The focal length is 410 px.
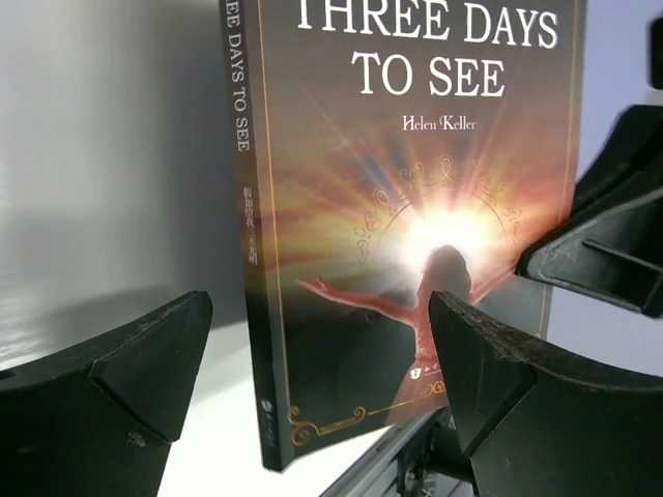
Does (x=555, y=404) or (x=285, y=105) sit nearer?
(x=555, y=404)

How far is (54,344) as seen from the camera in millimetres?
165

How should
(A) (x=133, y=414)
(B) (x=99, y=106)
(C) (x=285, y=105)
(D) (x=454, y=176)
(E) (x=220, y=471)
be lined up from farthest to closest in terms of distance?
(E) (x=220, y=471) > (B) (x=99, y=106) > (D) (x=454, y=176) > (C) (x=285, y=105) > (A) (x=133, y=414)

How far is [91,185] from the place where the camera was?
6.92 inches

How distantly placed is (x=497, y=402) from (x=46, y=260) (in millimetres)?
172

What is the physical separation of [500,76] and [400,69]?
0.05m

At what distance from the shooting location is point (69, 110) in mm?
168

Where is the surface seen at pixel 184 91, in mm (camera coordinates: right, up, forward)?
(-80, 87, 215)

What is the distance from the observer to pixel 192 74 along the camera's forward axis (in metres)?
0.22

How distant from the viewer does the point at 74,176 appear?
170mm

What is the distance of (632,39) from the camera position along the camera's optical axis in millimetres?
625

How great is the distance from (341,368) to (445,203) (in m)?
0.07

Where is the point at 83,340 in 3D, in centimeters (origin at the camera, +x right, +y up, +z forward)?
(-10.9, -3.7, 17.4)

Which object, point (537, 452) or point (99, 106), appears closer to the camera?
point (537, 452)

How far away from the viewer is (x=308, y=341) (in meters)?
0.14

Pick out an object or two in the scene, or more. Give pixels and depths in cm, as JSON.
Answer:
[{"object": "cover", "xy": [414, 207], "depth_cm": 15.0}]

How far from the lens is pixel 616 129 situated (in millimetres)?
217

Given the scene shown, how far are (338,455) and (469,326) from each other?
11.99 inches
